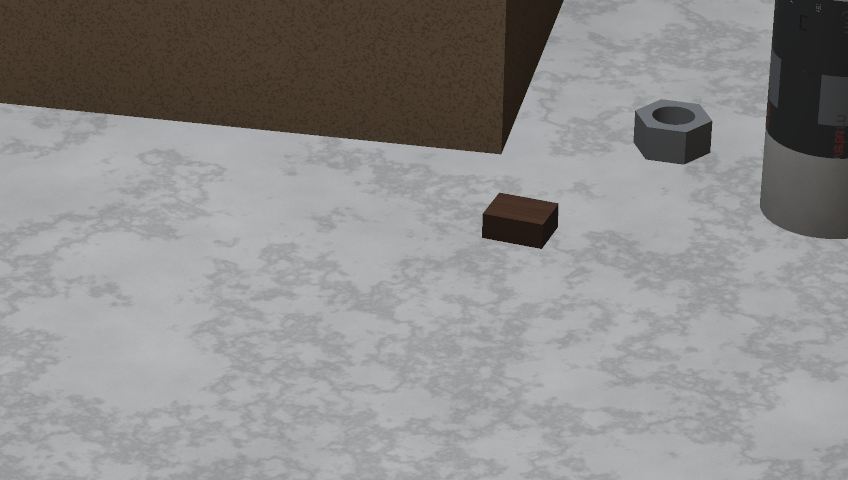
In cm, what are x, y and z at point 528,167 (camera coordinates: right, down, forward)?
(4.9, -3.4, 143.9)

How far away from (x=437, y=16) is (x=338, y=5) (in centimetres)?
4.7

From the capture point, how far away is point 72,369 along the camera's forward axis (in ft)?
4.157

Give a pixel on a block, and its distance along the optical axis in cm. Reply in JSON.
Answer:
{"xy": [520, 220], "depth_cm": 136.5}

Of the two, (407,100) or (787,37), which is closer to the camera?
(787,37)

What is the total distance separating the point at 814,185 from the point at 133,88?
1.088 ft

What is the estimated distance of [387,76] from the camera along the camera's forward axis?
56.85 inches

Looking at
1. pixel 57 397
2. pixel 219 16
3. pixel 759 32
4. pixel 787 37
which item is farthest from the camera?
pixel 759 32

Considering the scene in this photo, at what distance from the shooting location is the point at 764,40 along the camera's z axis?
1.573m

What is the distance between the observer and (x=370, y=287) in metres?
1.333

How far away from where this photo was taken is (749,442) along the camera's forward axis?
1225 mm

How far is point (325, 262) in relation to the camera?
135.3cm

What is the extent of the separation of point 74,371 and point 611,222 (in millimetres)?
267

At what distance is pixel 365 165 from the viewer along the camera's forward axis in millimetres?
1438

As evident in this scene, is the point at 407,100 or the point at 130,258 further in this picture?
the point at 407,100

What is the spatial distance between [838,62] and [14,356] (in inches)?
14.80

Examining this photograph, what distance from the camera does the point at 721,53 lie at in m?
1.558

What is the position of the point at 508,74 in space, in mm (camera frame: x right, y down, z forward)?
(40, -77, 1446)
